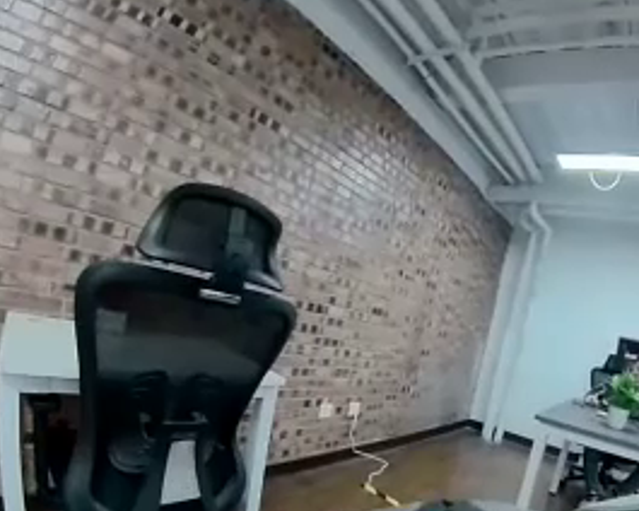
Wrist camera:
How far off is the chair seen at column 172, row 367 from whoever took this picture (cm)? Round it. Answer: Maybe 81 cm.
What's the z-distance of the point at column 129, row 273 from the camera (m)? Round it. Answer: The point at column 129, row 273 sits about 0.71 m away.
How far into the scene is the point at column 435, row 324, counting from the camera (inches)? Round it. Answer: Around 113 in.
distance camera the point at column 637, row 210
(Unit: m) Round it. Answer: Around 2.29 m.
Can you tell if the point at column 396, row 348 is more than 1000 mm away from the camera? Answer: yes
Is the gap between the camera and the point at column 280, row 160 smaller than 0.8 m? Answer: no
